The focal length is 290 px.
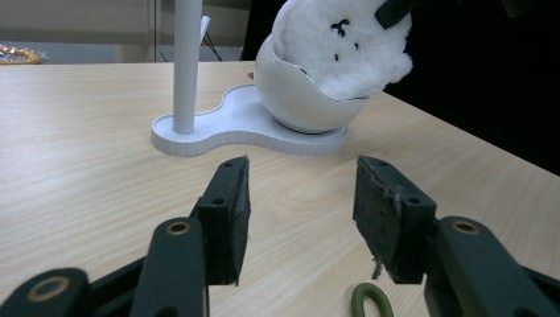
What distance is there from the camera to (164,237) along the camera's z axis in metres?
0.065

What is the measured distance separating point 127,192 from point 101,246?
0.050 meters

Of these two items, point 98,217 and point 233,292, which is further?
point 98,217

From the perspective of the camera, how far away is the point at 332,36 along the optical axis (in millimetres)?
293

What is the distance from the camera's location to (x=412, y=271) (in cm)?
7.7

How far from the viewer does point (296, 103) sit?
0.290 meters

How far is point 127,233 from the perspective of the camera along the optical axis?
0.605 feet

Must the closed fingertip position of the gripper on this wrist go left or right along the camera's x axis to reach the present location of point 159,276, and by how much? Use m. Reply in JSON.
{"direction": "left", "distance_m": 0.032}

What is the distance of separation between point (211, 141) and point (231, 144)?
0.082 feet

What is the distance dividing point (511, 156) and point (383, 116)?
0.705 ft

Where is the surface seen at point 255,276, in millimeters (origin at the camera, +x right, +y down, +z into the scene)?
(-15, 74, 180)

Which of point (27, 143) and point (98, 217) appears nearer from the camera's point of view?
point (98, 217)

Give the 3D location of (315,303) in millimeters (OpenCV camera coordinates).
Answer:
(21, 88, 175)

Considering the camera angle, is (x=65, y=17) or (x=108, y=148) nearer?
(x=108, y=148)

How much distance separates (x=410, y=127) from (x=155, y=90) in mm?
392

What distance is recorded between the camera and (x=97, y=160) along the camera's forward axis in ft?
0.769

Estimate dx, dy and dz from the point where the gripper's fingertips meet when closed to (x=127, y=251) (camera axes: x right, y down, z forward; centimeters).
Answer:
(-10.3, 4.9, 6.1)

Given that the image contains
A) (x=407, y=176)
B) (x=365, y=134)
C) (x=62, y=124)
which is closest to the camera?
(x=62, y=124)

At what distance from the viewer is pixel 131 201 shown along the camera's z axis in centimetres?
20.7

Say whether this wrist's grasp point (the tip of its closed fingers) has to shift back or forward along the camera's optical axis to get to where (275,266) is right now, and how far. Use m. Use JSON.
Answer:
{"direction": "forward", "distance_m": 0.077}

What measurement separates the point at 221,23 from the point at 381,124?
5.033ft

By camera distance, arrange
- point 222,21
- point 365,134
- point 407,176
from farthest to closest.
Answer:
point 222,21 → point 365,134 → point 407,176

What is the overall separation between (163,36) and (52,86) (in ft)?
4.644

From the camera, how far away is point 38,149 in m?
0.228

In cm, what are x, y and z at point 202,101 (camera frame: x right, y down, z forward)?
(-10.1, -7.6, 37.5)

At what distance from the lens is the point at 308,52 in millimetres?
281

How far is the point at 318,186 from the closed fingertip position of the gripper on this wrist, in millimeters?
167
